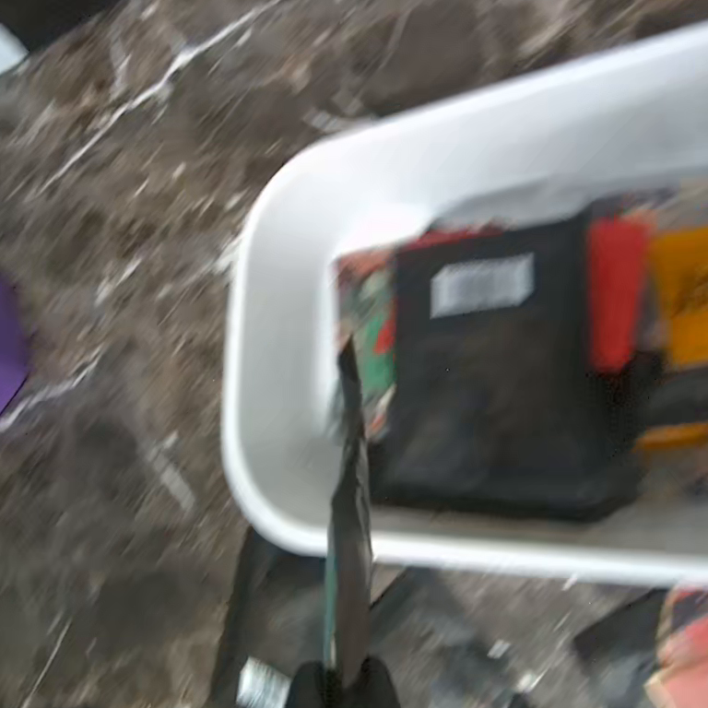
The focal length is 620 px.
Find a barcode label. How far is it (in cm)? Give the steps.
Pixel: (491, 283)
Edge pixels: (431, 292), (533, 278)
Size in the image = sqrt((533 - 431)**2 + (292 - 278)**2) = 103 px
Physical size ~ 3.9 cm
Depth = focal length * physical size / size in the image = 620 * 3.9 / 103 = 23.5 cm
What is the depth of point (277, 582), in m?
0.321
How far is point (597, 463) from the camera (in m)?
0.208
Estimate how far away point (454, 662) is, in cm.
26.7
